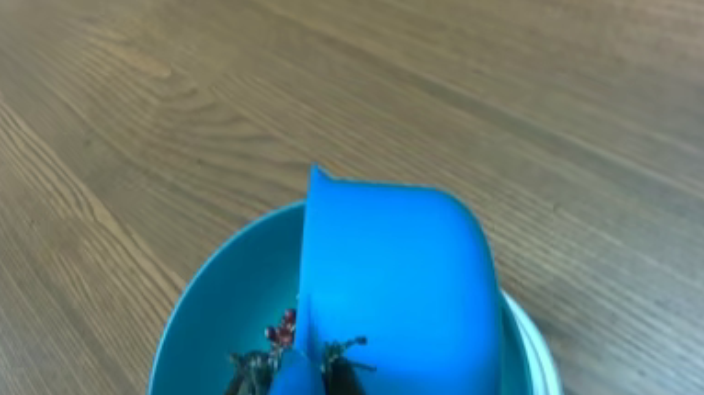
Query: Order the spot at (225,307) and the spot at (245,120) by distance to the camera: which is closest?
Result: The spot at (225,307).
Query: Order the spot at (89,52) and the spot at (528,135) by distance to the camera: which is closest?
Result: The spot at (528,135).
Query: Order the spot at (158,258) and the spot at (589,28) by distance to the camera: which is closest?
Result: The spot at (589,28).
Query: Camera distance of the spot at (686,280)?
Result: 30.1 centimetres.
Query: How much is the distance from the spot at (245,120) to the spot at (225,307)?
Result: 19.1 centimetres.
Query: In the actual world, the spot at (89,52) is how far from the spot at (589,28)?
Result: 45.1 centimetres.
